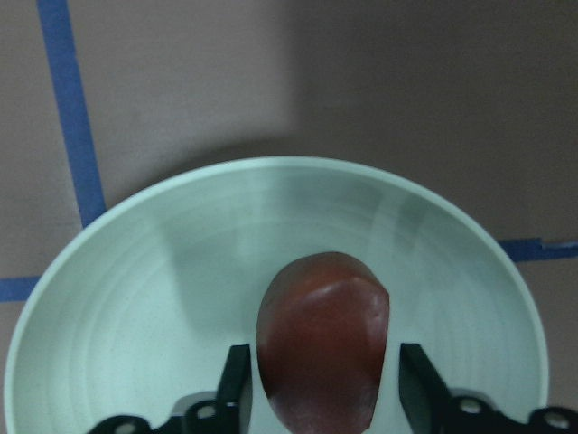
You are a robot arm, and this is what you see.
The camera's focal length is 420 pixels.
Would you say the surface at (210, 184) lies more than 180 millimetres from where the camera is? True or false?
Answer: false
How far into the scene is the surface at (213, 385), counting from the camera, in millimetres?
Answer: 173 millimetres from the camera.
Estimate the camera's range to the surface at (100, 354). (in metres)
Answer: I'd say 0.163 metres.
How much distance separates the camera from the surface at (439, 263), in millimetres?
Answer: Looks like 156 millimetres.
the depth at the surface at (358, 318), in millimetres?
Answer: It's about 130 millimetres away.
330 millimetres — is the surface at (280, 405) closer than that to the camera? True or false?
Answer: true
